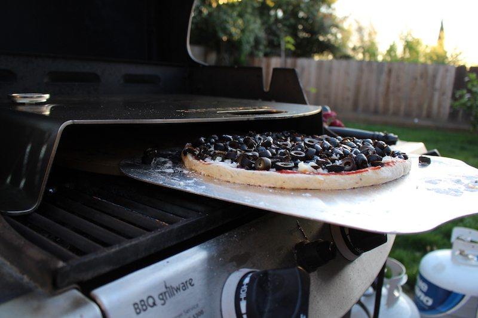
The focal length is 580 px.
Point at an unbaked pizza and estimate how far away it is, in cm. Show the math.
Location: (296, 160)
Edge pixels: (181, 154), (410, 165)
Span in the image = √((410 − 181)² + (165 − 154)²) = 229 px
Real span ≈ 27.5 cm
Depth = focal length × real span ÷ span in the image = 580 × 27.5 ÷ 229 = 69.7 cm
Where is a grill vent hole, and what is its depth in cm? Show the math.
Location: (72, 77)
Edge pixels: (46, 77), (99, 77)
Span in the image = 99 − 46 = 53 px
Real span ≈ 9.4 cm
Depth = focal length × real span ÷ span in the image = 580 × 9.4 ÷ 53 = 102.9 cm
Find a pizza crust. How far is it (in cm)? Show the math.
Location: (301, 179)
Edge pixels: (184, 164), (405, 173)
Span in the image = √((405 − 184)² + (173 − 164)²) = 221 px
Real span ≈ 25.1 cm
Depth = focal length × real span ÷ span in the image = 580 × 25.1 ÷ 221 = 65.9 cm
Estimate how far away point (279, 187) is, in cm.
64.7
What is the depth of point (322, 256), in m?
0.60
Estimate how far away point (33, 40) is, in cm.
97.2
